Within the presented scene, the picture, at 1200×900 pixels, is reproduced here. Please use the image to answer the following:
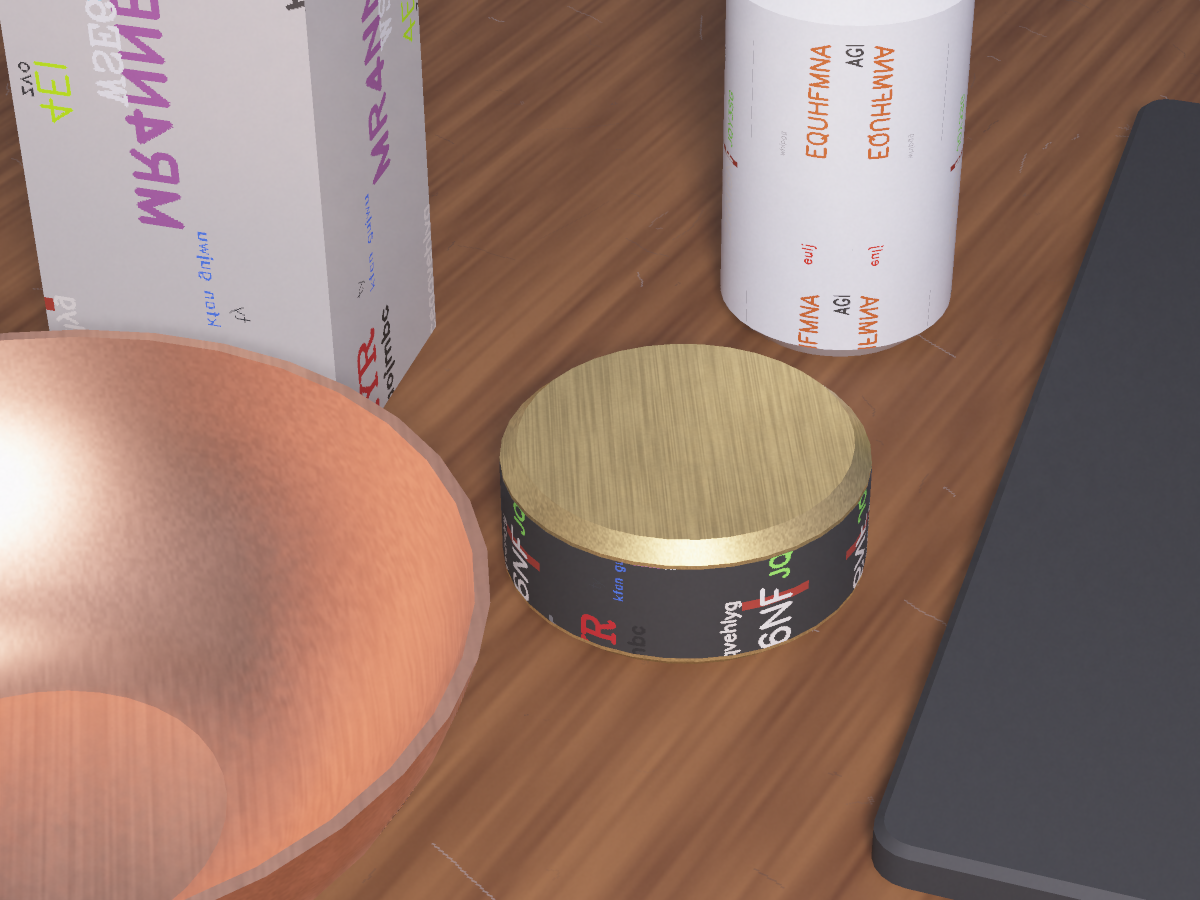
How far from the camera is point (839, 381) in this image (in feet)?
2.208

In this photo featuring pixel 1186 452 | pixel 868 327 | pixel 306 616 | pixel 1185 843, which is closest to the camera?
pixel 1185 843

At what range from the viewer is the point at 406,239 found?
66.0cm

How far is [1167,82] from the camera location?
2.639 feet

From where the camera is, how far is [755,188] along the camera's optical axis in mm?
658

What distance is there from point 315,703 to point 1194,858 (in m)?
0.184

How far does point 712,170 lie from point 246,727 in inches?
10.69

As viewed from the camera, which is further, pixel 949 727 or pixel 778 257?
pixel 778 257

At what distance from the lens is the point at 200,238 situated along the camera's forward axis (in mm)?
614

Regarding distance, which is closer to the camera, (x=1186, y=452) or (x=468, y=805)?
(x=468, y=805)

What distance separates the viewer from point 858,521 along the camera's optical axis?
1.917 ft

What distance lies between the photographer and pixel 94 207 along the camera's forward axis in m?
0.618

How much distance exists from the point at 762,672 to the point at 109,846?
14.8 cm

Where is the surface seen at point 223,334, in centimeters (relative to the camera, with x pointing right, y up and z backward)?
(-9.1, 2.8, -62.9)

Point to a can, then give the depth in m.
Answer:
(685, 503), 0.573 m

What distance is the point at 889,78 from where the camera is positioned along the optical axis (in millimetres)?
629

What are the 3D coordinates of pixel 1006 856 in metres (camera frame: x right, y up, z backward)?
(0.080, -0.080, -0.515)

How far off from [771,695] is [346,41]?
178mm
